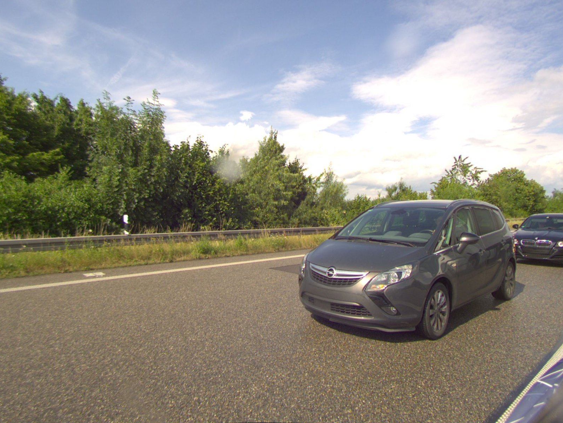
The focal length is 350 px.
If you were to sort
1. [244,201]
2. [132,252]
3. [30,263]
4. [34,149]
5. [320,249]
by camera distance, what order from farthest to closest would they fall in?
[244,201] → [34,149] → [132,252] → [30,263] → [320,249]

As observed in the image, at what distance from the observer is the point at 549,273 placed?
8.51 meters

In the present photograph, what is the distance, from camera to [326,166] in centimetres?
2416

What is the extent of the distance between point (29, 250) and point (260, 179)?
13.1 m

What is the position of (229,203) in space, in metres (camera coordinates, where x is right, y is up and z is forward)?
(-2.60, 0.39, 17.15)

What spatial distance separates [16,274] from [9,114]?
1089 centimetres

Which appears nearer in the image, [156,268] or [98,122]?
[156,268]

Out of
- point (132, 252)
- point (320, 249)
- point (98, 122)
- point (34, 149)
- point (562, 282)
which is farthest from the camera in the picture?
point (34, 149)

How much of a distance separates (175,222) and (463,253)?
463 inches

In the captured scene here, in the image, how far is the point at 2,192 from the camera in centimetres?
1025

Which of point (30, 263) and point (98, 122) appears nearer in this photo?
point (30, 263)

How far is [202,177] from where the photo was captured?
1473cm

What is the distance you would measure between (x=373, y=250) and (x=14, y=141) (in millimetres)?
17878

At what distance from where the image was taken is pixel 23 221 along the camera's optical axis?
10.1 metres

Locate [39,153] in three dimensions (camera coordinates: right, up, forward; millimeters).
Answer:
(-11741, 2714, 16412)

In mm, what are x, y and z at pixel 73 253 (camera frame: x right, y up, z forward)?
(-5401, -1048, 8853)

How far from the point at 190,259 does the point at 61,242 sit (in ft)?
11.1

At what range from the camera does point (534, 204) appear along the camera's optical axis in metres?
52.1

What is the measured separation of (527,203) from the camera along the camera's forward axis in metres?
52.7

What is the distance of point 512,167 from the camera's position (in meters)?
55.7

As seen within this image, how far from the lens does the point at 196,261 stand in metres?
9.82

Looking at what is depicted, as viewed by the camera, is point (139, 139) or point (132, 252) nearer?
point (132, 252)

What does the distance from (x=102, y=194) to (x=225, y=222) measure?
4942 millimetres
